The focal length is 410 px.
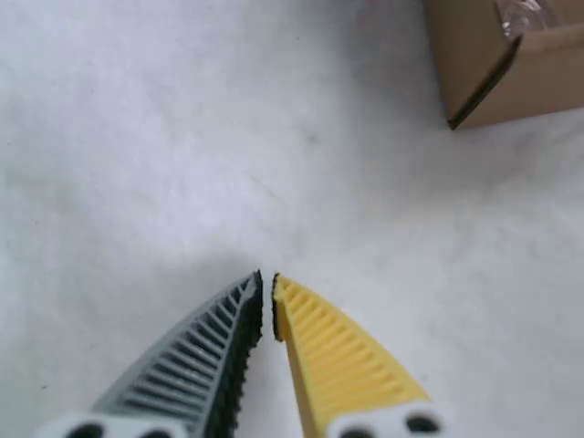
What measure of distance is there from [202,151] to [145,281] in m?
0.06

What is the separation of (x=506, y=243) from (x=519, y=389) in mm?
51

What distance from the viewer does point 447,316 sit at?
0.501 ft

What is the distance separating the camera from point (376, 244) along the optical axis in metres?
0.16

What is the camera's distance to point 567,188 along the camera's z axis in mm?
152

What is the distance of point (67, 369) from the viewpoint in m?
0.17

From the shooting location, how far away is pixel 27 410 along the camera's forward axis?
0.564ft

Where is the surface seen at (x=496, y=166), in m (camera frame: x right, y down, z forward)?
(0.078, -0.021, 0.157)

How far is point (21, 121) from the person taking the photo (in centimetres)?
19.1

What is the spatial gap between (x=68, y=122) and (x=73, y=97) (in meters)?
0.01

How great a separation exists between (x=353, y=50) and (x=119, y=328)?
5.89 inches

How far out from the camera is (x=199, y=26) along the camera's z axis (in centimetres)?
18.4

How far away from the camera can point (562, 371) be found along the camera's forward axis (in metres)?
0.14

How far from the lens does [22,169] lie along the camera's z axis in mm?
187

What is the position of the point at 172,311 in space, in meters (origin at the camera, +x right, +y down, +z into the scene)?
(-0.048, 0.036, 0.168)

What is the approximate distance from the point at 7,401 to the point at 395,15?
0.23 meters

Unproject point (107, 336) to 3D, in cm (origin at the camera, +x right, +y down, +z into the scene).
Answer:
(-7.6, 4.7, 17.1)

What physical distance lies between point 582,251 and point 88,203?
19.6 cm
